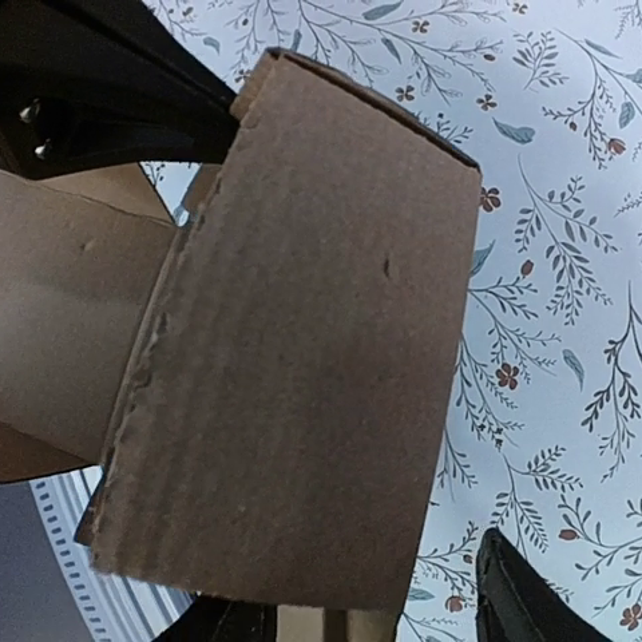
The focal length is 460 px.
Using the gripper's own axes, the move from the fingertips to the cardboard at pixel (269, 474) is 0.7 in to the left, 1.3 in up and 0.3 in back.
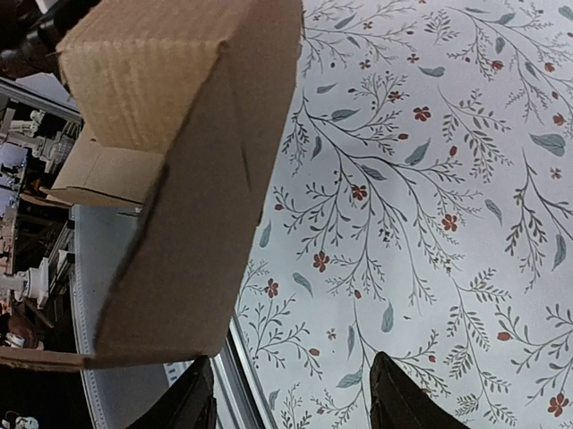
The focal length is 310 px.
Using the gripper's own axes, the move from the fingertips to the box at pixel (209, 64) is 0.8 in to the left, 3.6 in up and 0.4 in forward.
